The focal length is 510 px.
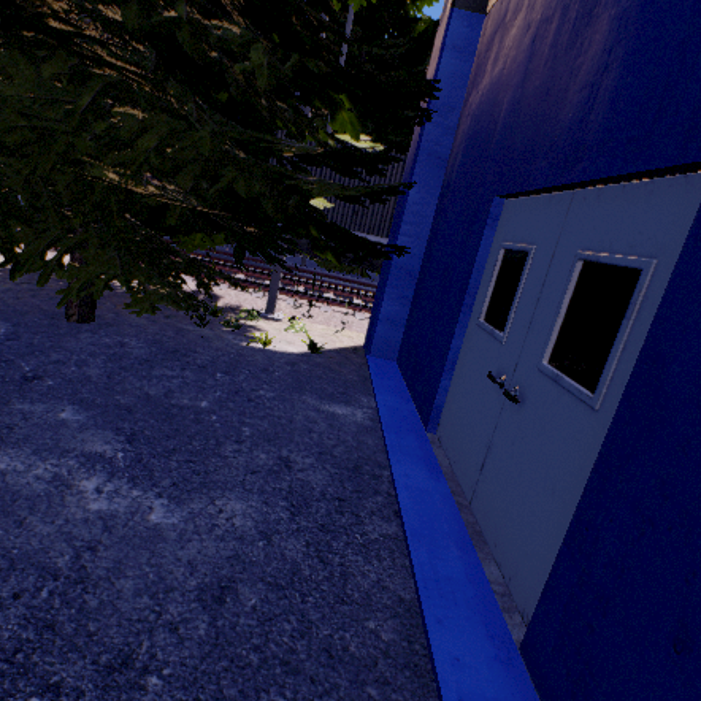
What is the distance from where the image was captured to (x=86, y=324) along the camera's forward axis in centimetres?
683

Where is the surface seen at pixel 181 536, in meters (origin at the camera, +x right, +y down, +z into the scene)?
(-1.04, 1.15, 3.01)

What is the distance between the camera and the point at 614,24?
3.33 meters

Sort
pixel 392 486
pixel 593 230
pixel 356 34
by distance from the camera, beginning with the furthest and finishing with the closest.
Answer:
pixel 356 34 > pixel 392 486 > pixel 593 230

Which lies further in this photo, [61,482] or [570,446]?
[61,482]

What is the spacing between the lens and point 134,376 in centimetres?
537

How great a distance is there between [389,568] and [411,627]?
19.0 inches

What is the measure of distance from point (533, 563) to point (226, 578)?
1787 mm

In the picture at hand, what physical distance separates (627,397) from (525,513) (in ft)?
3.96

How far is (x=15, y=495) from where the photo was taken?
3.02 meters

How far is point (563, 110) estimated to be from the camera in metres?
3.82

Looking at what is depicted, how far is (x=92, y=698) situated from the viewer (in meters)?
1.92

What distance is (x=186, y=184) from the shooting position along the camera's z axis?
4.73m

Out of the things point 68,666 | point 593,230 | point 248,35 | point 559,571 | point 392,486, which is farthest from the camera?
point 248,35

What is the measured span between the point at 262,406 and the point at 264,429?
57cm

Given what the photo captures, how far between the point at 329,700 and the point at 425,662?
0.59 m

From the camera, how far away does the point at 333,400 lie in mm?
6077

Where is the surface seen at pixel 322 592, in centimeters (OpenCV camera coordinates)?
(-16, 140, 283)

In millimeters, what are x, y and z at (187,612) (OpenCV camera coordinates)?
(-826, 1336, 2453)

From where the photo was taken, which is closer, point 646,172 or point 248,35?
point 646,172

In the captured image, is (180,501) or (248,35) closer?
(180,501)

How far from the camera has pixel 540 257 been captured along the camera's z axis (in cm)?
390

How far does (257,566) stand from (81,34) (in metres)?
3.53
